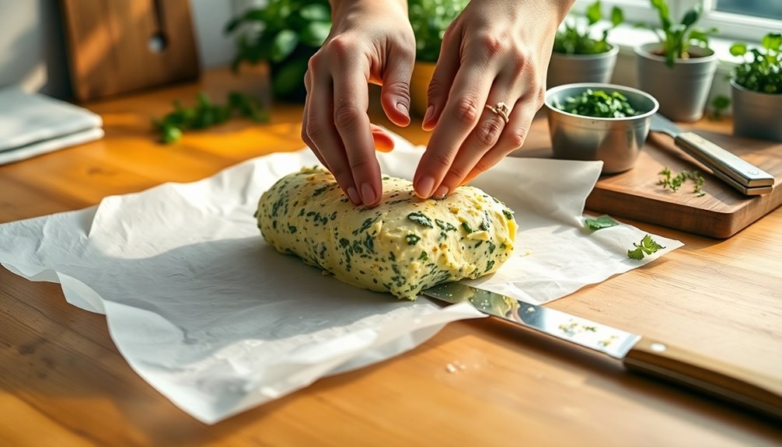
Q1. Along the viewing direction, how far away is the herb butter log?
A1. 847 mm.

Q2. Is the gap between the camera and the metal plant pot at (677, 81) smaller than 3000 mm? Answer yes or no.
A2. Yes.

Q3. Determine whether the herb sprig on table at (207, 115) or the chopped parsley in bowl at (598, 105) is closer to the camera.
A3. The chopped parsley in bowl.

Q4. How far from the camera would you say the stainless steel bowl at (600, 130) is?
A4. 986 mm.

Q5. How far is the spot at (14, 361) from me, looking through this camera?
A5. 812 mm.

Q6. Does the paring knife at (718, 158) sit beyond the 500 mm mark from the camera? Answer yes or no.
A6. Yes.

